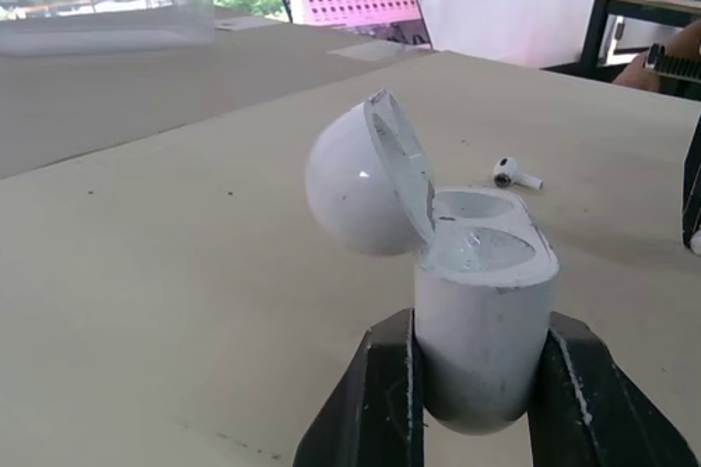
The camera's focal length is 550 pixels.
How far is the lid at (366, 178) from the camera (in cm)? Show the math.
Real size ≈ 1.9 cm
Endpoints: (337, 119), (403, 252)
Apparent size = √((403 - 337)² + (252 - 119)²) = 148 px
Depth = focal length × real size / apparent size = 550 × 1.9 / 148 = 7.1 cm
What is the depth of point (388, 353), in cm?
7.7
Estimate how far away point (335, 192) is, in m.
0.067
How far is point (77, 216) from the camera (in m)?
0.233
